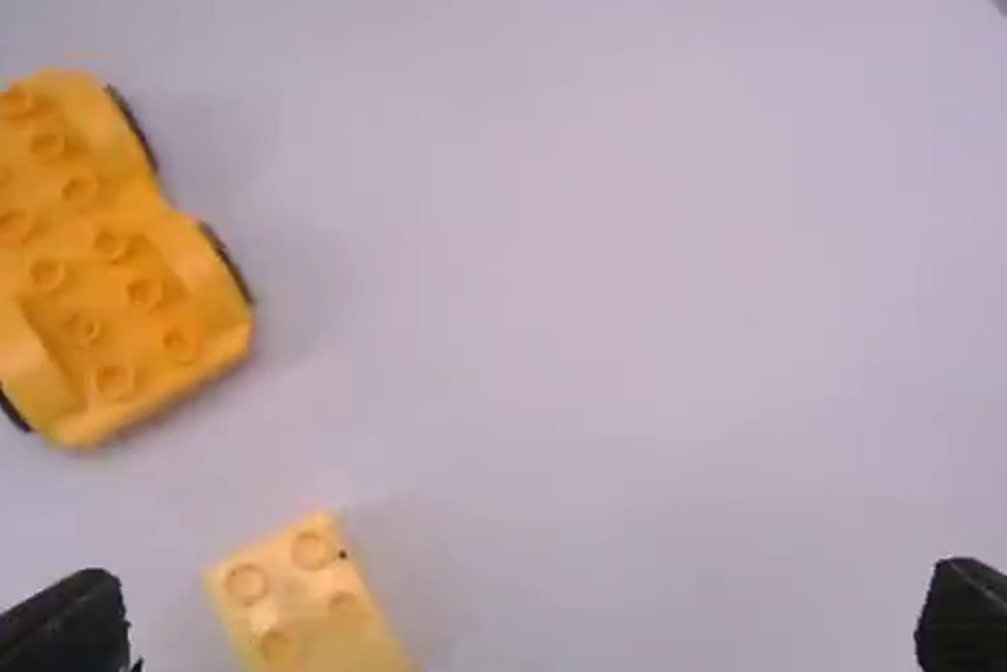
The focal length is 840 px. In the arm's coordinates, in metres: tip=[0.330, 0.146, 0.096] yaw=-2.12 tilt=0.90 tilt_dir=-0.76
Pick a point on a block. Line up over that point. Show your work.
Block: at (314, 643)
Spot straight below the gripper: (405, 648)
Error right in the picture: about -0.021 m
Error up in the picture: about 0.001 m
Picture right, in the arm's axes = (cos(yaw), sin(yaw)) = (cos(-2.12), sin(-2.12)) = (-0.522, -0.853)
Picture up, in the arm's axes = (-sin(yaw), cos(yaw)) = (0.853, -0.522)
Move = error right * picture right + error up * picture up = -0.021 * (-0.522, -0.853) + 0.001 * (0.853, -0.522) = (0.012, 0.017) m
New position = tip + move = (0.330, 0.146) + (0.012, 0.017) = (0.342, 0.163) m
Length of the move = sqrt(0.012^2 + 0.017^2) = 0.021 m
Lined up before moving (within 0.02 m)? 0.021 >= 0.02, so no
